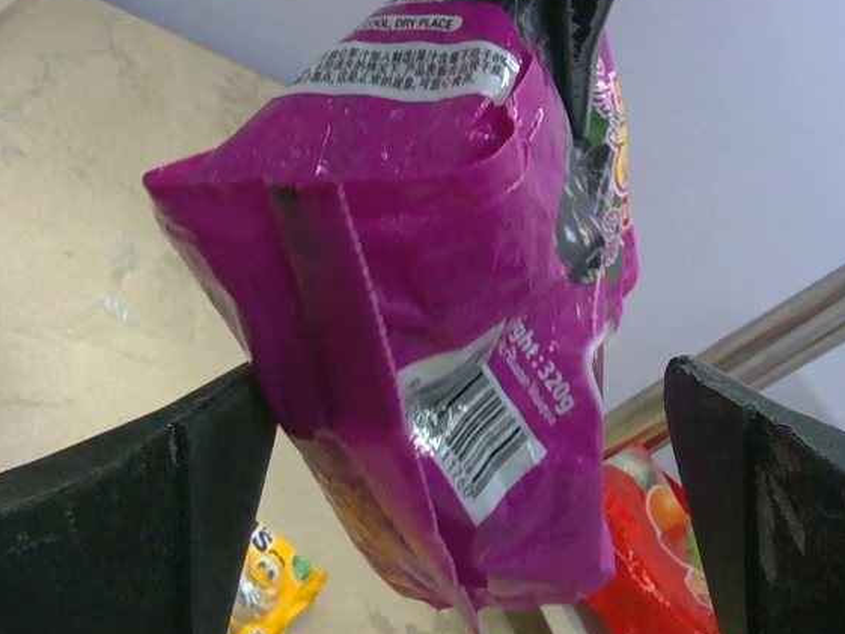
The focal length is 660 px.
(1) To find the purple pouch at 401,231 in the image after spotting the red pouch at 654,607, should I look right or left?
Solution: Left.
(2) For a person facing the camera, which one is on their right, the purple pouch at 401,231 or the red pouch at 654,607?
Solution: The purple pouch.
